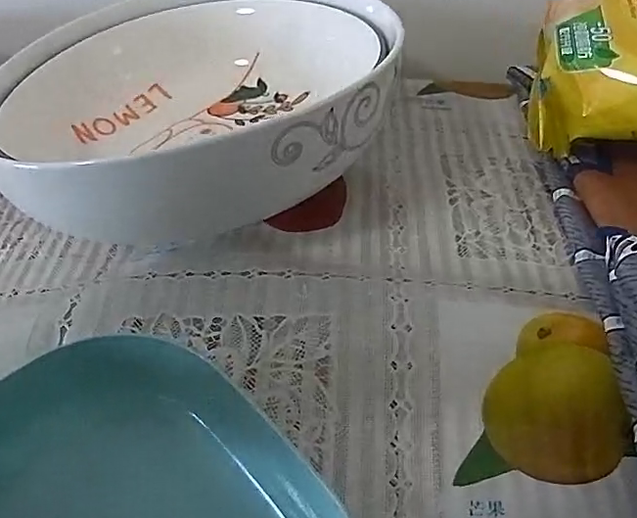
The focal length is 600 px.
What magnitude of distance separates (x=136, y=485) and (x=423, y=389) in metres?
0.097

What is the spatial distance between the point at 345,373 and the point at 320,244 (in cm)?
6.8

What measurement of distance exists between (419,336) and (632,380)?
0.250ft

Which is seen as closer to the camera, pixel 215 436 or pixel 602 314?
pixel 215 436

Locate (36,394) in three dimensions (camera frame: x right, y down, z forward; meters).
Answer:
(-0.092, 0.040, 0.177)

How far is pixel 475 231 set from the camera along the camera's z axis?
0.827 ft

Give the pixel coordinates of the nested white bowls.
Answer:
(189, 139)

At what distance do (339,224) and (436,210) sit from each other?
0.044 metres

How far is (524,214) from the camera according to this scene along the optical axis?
26.0 centimetres

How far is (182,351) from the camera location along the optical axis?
0.580 feet

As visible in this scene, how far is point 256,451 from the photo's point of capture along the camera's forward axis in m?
0.162

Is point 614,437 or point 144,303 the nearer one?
point 614,437

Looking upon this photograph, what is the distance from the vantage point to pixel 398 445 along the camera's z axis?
180 mm

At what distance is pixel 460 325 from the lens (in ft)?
0.688

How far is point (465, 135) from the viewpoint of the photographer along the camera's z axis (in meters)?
0.310

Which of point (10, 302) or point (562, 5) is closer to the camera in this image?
point (10, 302)

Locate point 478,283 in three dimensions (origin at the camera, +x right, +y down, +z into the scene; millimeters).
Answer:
(62, 8, 230)

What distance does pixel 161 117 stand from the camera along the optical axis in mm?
315
